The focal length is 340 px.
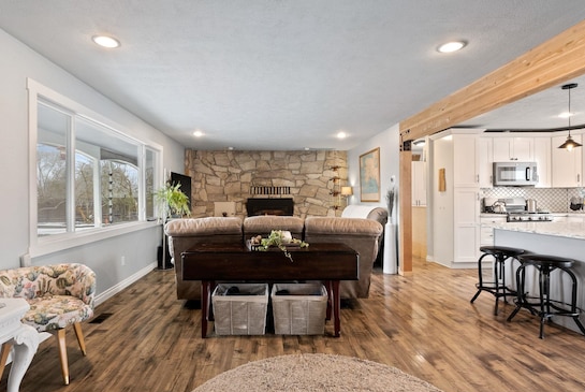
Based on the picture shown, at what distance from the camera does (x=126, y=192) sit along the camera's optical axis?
4.71 m

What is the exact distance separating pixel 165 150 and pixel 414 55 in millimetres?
4537

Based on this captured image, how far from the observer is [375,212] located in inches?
212

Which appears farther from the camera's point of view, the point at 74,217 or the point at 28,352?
the point at 74,217

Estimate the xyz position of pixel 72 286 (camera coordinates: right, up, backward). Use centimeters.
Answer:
(-155, -63, -230)

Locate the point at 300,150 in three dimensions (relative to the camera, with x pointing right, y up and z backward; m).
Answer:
(0.16, 1.04, -7.97)

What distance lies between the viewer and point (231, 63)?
114 inches

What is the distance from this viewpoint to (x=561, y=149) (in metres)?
5.88

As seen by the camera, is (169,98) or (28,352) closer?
(28,352)

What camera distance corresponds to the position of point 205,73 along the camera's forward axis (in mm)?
3108

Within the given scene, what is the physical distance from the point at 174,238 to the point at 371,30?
8.27 feet

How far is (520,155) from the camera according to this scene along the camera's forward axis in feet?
19.4

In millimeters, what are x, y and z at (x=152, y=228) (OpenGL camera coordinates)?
(-2285, -526, -5440)

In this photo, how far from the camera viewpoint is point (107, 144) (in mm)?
4263

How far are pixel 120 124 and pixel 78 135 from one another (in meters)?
0.56

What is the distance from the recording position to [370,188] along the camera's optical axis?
6678mm

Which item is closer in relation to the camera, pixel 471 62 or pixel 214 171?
pixel 471 62

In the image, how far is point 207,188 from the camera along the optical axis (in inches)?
304

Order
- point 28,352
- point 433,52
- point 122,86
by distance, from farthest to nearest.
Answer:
1. point 122,86
2. point 433,52
3. point 28,352

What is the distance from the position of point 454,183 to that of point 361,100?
8.01 ft

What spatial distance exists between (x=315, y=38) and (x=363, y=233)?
1886mm

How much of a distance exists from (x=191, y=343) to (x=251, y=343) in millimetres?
469

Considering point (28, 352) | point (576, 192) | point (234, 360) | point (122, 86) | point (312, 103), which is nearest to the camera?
point (28, 352)
